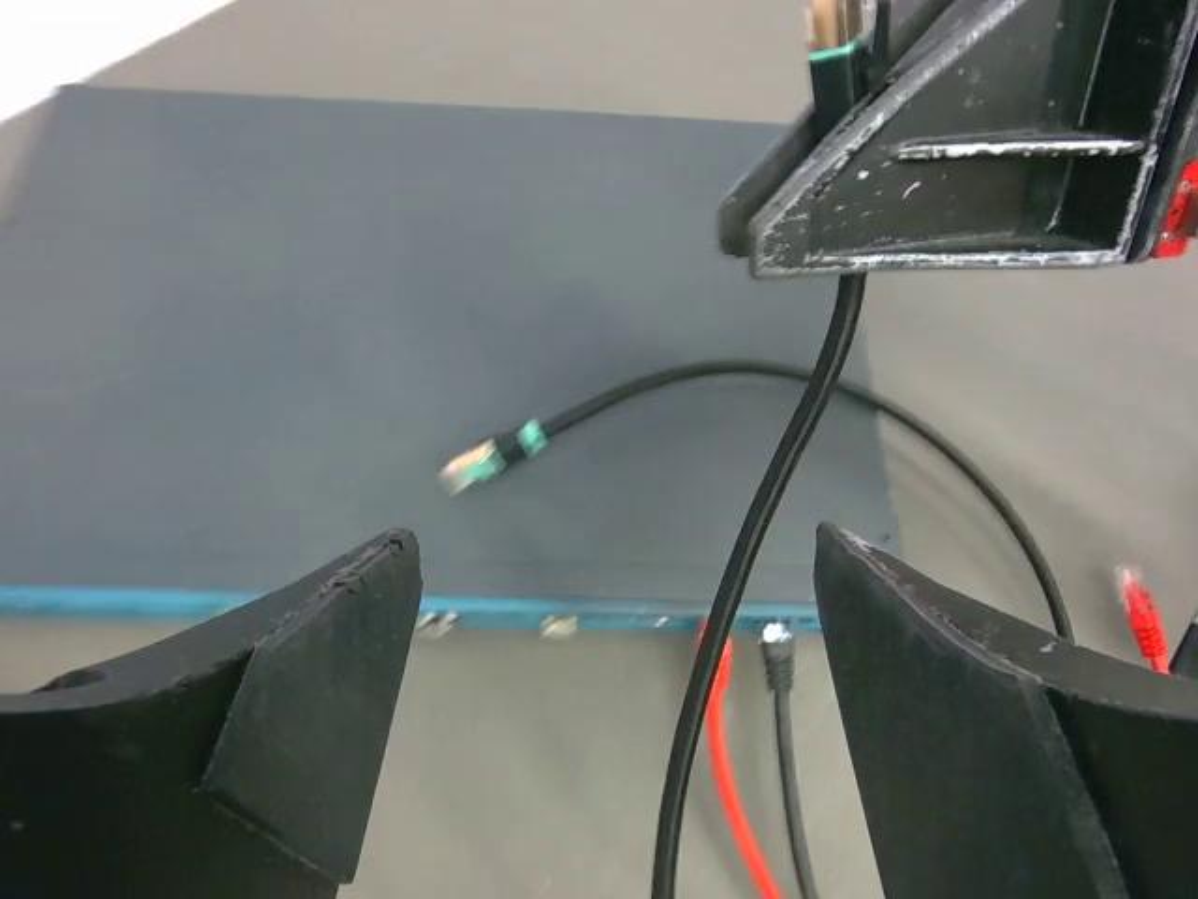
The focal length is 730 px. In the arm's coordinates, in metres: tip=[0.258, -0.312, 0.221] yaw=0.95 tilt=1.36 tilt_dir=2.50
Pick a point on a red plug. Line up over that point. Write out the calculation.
Red plug: at (1142, 609)
Spot straight below the gripper: (585, 705)
Offset right in the picture: about 0.263 m
Offset up in the picture: about 0.043 m
Picture right, in the arm's axes = (cos(yaw), sin(yaw)) = (cos(0.95), sin(0.95)) = (0.582, 0.813)
Picture up, in the arm's axes = (-sin(yaw), cos(yaw)) = (-0.813, 0.582)
Move = offset right * picture right + offset up * picture up = 0.263 * (0.582, 0.813) + 0.043 * (-0.813, 0.582) = (0.118, 0.239) m
Target = tip + move = (0.258, -0.312) + (0.118, 0.239) = (0.376, -0.073) m
Length of the move = sqrt(0.118^2 + 0.239^2) = 0.267 m
Lined up already (within 0.02 m)? 0.267 >= 0.02, so no
